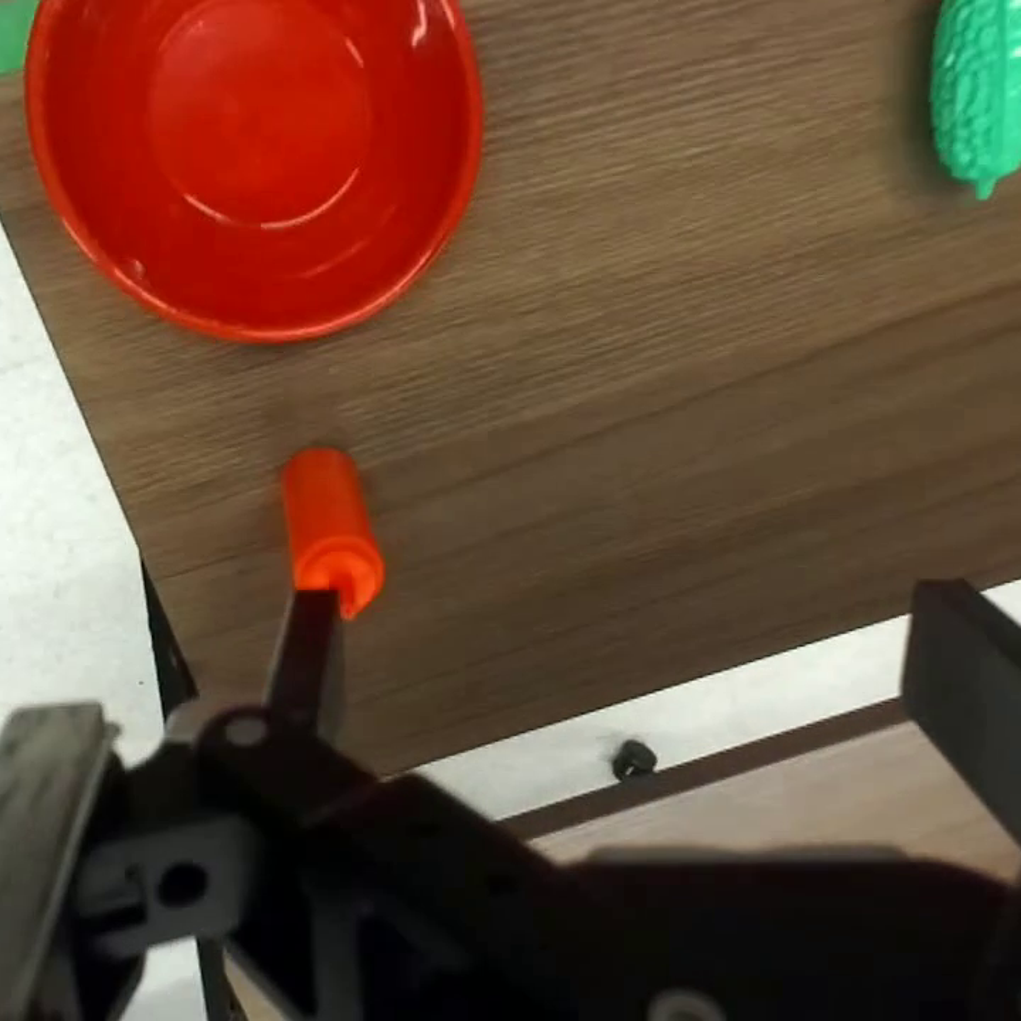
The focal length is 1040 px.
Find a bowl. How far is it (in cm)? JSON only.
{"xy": [255, 125], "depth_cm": 41.2}
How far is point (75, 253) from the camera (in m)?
0.423
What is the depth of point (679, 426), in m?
0.503
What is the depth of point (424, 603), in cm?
52.3
